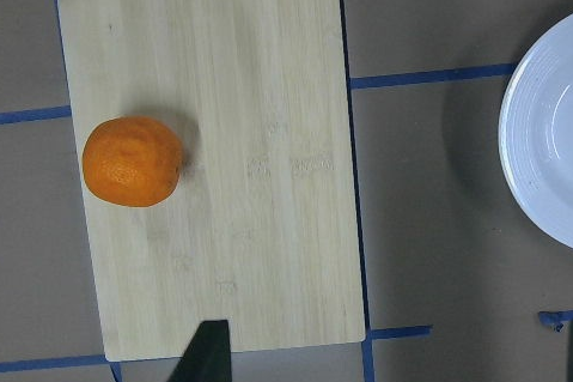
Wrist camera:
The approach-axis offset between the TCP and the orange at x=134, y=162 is 26.4 centimetres.
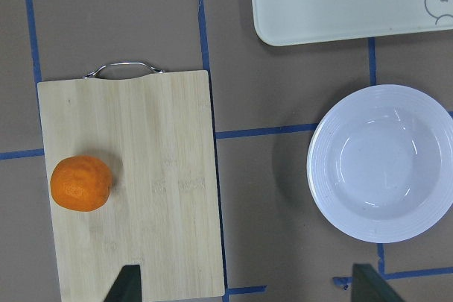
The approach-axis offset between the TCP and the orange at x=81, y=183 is 26.6 centimetres.
